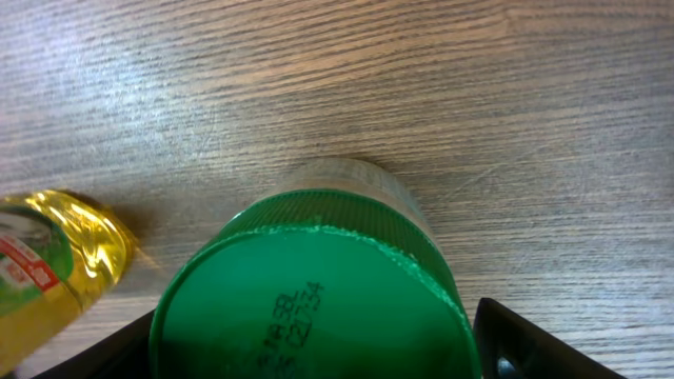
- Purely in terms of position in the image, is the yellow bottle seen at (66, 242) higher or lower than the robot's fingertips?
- Higher
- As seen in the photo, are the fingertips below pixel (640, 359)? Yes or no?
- No
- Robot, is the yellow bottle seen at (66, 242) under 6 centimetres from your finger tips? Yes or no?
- No
